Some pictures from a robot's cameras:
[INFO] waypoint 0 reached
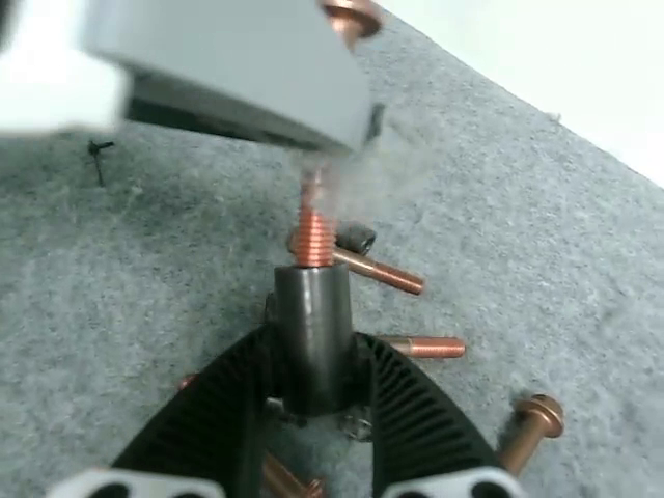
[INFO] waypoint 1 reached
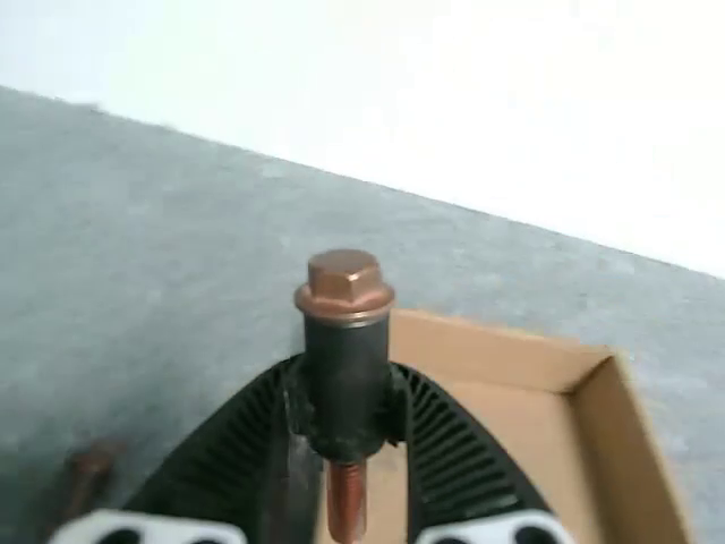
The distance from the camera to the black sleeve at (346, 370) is 0.10 m.
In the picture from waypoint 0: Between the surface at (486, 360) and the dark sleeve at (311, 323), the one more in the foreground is the dark sleeve at (311, 323).
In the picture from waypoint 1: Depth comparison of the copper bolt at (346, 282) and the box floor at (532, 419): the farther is the box floor.
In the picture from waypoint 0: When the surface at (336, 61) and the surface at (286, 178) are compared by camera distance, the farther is the surface at (286, 178).
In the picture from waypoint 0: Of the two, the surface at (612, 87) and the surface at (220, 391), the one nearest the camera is the surface at (220, 391).
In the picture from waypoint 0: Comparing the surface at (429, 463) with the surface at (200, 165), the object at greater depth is the surface at (200, 165).
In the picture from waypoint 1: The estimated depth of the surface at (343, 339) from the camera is 0.10 m.
